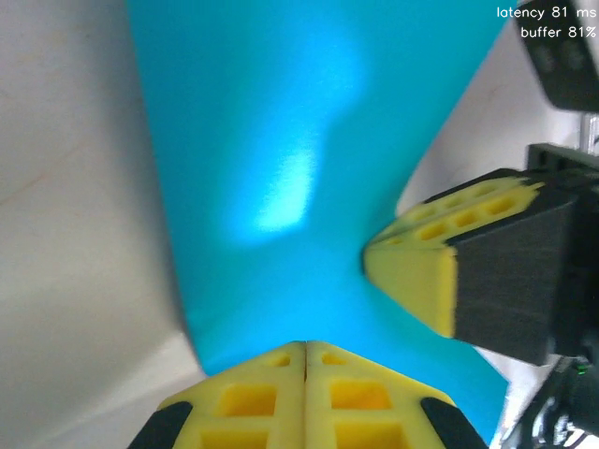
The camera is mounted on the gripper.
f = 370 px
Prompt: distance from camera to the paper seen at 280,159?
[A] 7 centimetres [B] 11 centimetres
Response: B

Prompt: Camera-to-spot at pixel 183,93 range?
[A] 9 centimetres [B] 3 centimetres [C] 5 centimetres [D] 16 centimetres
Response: A

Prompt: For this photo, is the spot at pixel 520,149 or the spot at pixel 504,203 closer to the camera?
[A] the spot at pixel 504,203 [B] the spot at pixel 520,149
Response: A

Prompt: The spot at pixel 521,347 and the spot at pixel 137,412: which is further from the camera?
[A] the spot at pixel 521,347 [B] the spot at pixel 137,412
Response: A

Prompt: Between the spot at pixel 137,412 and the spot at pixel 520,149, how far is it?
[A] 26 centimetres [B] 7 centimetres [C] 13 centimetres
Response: A

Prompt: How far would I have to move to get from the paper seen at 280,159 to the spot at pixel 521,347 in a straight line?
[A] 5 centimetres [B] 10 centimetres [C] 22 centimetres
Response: B

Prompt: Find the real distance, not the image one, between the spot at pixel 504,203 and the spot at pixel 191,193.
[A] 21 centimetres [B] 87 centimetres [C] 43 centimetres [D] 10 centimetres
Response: D

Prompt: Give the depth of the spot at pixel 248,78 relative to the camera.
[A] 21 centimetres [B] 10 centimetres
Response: B

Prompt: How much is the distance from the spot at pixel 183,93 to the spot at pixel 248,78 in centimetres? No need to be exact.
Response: 2 centimetres

